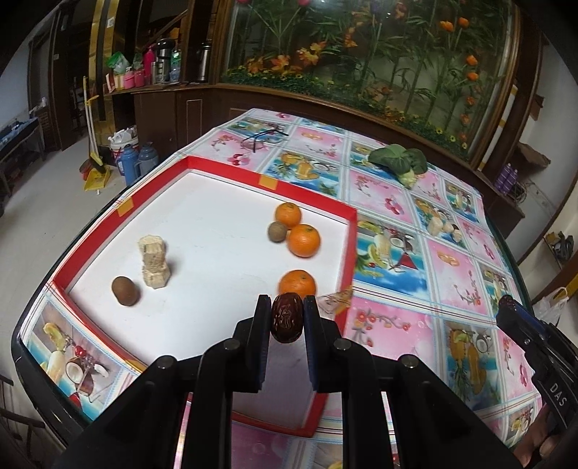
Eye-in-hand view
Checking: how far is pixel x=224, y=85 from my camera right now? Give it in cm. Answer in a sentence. Pixel x=224, y=85 appears at a camera distance of 104 cm.
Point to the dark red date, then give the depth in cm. x=286, y=316, 11 cm
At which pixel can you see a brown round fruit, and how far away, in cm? x=277, y=232, 23 cm
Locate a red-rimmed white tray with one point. x=347, y=253
